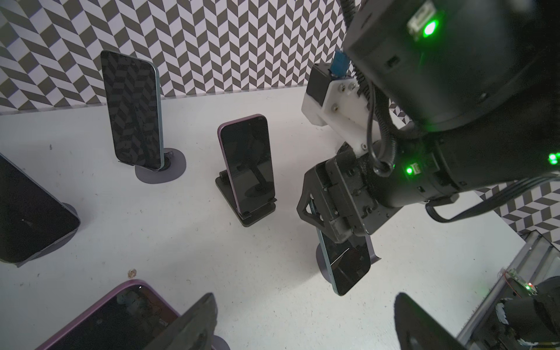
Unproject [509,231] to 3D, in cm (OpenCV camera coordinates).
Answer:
(54.1, 9.6, 51.0)

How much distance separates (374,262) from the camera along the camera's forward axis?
30.8 centimetres

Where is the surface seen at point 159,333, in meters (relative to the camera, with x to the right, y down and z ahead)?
(-0.112, 0.105, 0.154)

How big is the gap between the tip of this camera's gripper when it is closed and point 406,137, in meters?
0.116

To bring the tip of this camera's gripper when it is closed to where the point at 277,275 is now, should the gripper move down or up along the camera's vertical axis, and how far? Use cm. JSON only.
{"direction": "down", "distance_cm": 7.9}

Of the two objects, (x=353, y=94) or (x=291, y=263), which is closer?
(x=353, y=94)

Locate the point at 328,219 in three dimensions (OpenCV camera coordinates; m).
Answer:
(0.025, 0.024, 0.175)

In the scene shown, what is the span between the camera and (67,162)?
1.129 feet

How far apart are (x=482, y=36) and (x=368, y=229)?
0.394 ft

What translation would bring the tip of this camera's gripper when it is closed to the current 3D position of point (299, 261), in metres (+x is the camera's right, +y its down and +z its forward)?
(-0.003, 0.064, 0.248)

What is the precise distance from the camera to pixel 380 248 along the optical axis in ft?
1.292

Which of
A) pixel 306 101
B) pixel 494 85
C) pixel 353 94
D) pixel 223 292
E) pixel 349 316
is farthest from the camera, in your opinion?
pixel 349 316

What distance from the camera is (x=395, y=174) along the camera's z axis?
0.145m

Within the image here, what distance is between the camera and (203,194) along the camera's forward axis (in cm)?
36.8

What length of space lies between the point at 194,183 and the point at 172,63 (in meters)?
0.304

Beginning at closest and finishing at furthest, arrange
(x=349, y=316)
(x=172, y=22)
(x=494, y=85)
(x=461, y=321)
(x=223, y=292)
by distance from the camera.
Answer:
(x=494, y=85), (x=223, y=292), (x=349, y=316), (x=461, y=321), (x=172, y=22)

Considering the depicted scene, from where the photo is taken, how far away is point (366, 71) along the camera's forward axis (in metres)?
0.088

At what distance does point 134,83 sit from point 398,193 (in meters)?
0.359

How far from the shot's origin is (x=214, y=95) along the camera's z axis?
1.737 ft

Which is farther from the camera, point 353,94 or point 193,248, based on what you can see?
point 193,248

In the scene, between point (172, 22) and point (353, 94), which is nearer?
point (353, 94)

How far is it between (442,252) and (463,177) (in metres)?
0.394

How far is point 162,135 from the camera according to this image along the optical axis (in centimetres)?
30.6

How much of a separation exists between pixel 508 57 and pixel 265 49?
24.01 inches

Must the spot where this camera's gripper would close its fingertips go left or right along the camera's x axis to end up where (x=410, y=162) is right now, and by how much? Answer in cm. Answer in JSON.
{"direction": "right", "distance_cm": 7.4}

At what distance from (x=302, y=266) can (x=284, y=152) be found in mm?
253

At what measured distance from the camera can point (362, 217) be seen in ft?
0.524
